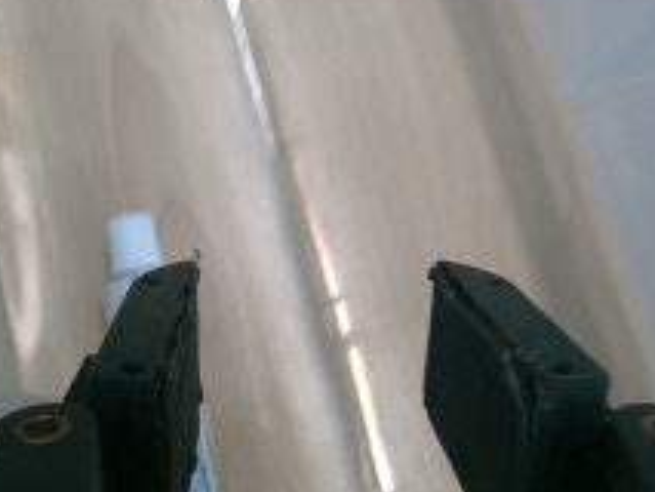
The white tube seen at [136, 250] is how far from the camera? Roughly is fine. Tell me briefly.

7 inches.

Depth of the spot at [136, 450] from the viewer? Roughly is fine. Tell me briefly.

Roughly 3 inches.

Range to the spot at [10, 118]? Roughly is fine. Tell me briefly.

That's 8 inches.

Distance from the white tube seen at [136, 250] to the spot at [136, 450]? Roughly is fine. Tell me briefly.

My estimate is 5 inches.

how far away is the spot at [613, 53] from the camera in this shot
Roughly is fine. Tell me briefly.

10 inches from the camera.

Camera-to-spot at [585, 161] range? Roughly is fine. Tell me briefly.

The depth is 9 inches.

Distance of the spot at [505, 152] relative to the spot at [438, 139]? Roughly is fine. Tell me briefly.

Roughly 1 inch.

